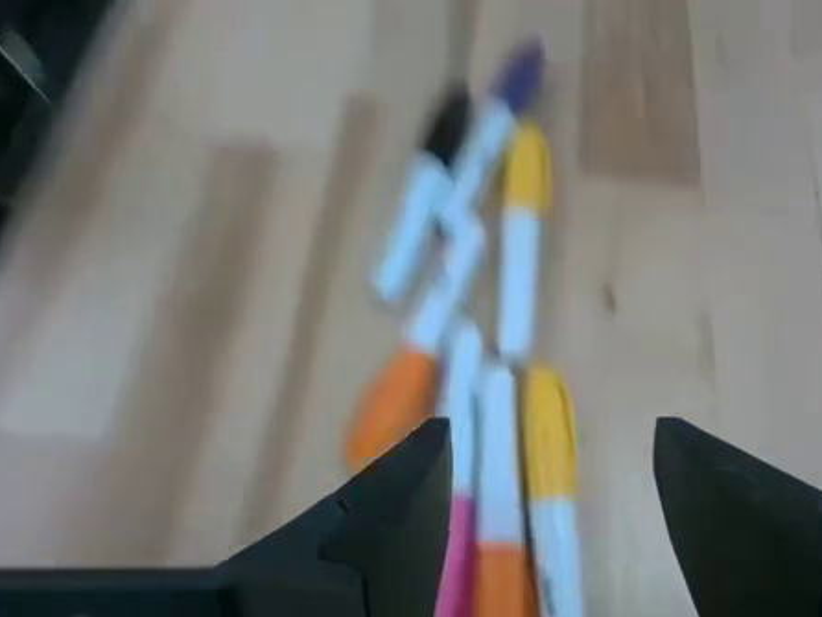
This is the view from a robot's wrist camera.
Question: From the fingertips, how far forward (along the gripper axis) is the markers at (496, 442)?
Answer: About 4.7 cm

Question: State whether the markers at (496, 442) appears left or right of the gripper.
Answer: Left

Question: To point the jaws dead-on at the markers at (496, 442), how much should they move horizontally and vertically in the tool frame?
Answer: Left 1.0 cm, then down 3.0 cm

